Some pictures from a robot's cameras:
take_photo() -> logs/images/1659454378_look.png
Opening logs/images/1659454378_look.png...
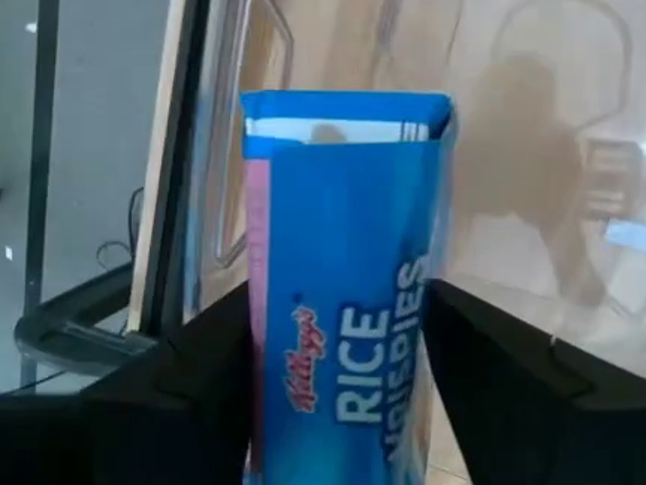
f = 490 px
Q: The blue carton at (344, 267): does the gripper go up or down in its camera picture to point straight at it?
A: Up
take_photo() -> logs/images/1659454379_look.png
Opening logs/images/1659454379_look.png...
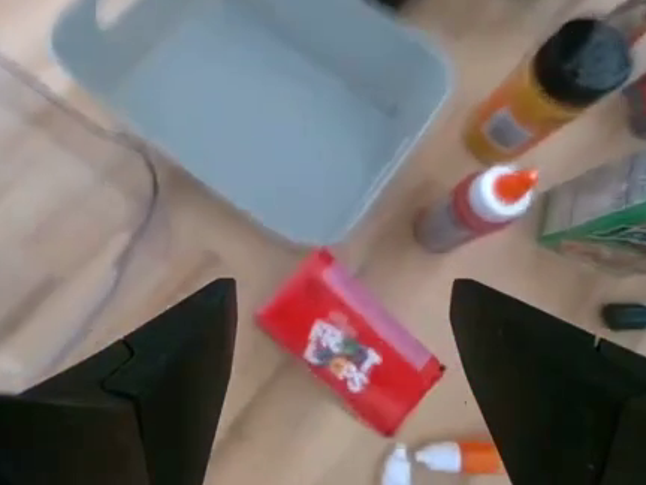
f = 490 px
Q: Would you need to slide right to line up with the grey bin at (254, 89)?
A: No
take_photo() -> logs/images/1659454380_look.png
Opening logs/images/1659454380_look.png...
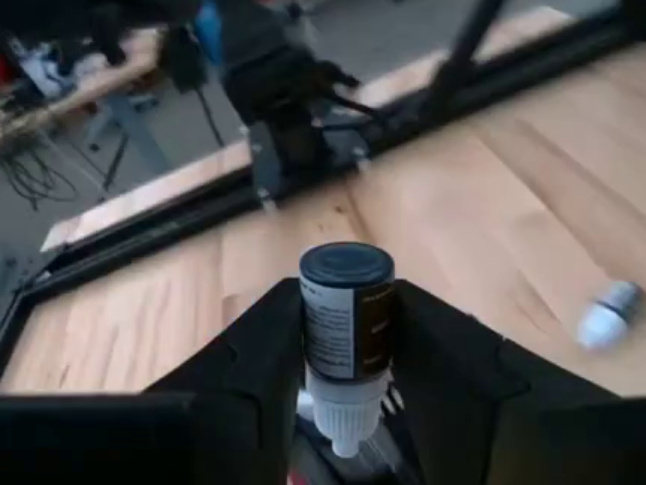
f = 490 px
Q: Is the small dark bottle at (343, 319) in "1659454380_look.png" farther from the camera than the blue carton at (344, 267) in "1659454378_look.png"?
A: Yes
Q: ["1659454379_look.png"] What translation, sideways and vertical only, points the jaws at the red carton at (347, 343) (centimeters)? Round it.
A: Right 1 cm, down 6 cm
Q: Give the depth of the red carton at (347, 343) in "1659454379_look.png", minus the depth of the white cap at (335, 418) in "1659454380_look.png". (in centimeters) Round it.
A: 9 cm
